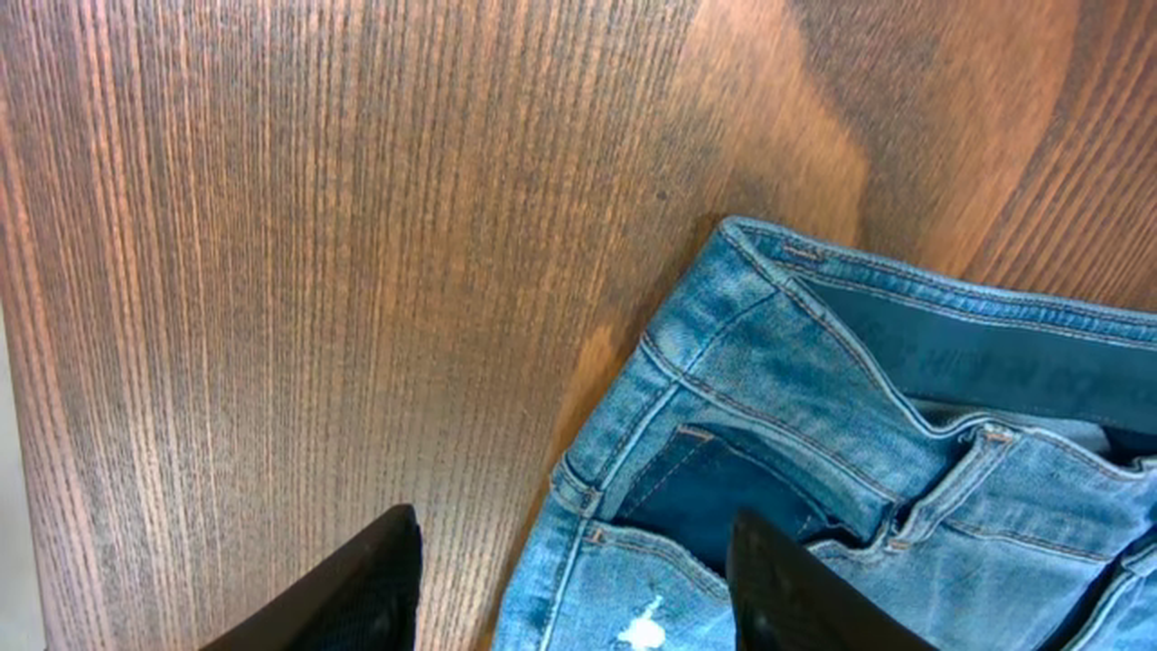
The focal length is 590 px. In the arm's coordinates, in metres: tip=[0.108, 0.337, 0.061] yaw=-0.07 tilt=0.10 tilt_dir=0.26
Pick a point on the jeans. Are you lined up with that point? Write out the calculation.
Jeans: pixel (870, 398)
Where the gripper would land: (552, 338)
Error right in the picture ≈ 0.088 m
Error up in the picture ≈ -0.015 m
Picture right, in the arm's axes = (cos(yaw), sin(yaw)) = (cos(-0.07), sin(-0.07)) = (0.998, -0.070)
Picture up, in the arm's axes = (-sin(yaw), cos(yaw)) = (0.070, 0.998)
Move = error right × picture right + error up × picture up = 0.088 × (0.998, -0.070) + (-0.015) × (0.070, 0.998) = (0.087, -0.021) m
Target = tip + move = (0.108, 0.337) + (0.087, -0.021) = (0.195, 0.316) m
Length of the move = √(0.087² + (-0.021)²) = 0.089 m
Lined up (within 0.02 m)? 0.089 ≥ 0.02, so no
